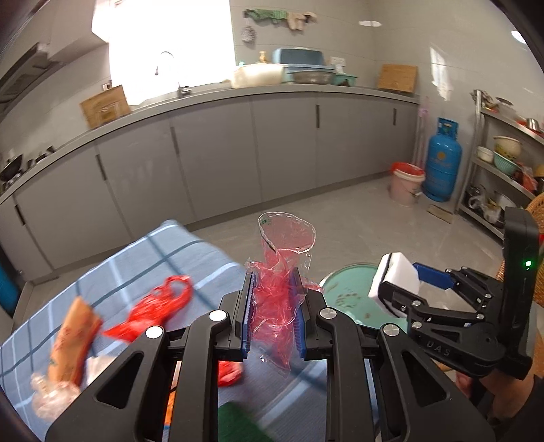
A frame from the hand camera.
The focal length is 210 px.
The depth of the spot at pixel column 415, row 130 exceeds that of the spot at pixel column 403, row 167 by 0.26m.
Comparing how far the spot at pixel column 344, row 334 and the spot at pixel column 283, row 194 are from the camera, the farther is the spot at pixel column 283, row 194.
The spot at pixel column 363, row 209 is at a depth of 1.30m.
